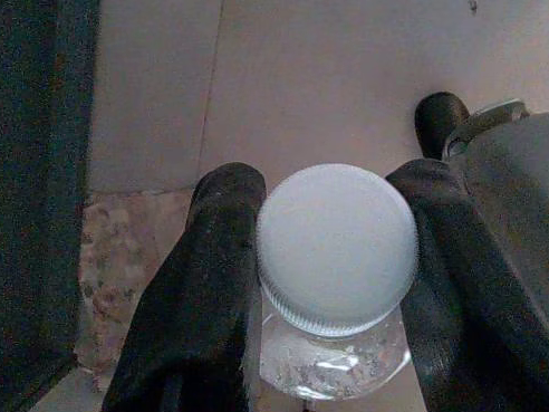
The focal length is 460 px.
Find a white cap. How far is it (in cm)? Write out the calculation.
Position in the image: (337, 239)
Edges: (337, 164), (337, 336)
Size in pixels = 336 - 164 = 172 px
Real size ≈ 2.9 cm
Distance from the camera = focal length * real size / size in pixels = 460 * 2.9 / 172 = 7.8 cm
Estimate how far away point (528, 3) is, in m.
0.589
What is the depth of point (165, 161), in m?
0.743
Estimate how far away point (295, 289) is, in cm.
7.5
